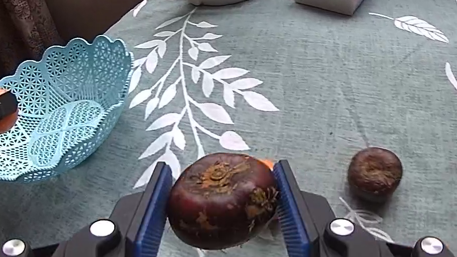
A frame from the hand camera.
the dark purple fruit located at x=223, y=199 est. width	0.039 metres
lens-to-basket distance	0.352 metres
